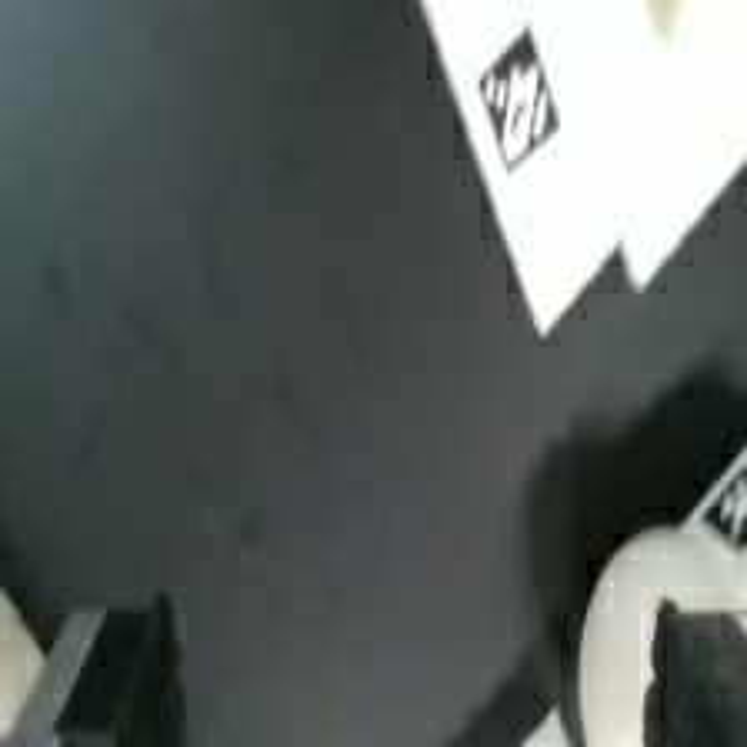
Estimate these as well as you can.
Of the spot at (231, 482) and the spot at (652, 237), the spot at (231, 482) is lower.
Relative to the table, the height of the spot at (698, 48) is 2.6 inches.
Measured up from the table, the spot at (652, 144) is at 2.6 inches.
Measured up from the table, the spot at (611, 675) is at 1.4 inches.
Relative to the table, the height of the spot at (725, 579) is 1.5 inches.
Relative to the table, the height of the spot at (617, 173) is 2.5 inches.
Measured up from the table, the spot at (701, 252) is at 0.0 inches.
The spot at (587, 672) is 1.1 inches above the table.
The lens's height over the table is 7.2 inches.
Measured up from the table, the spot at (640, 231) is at 2.6 inches.
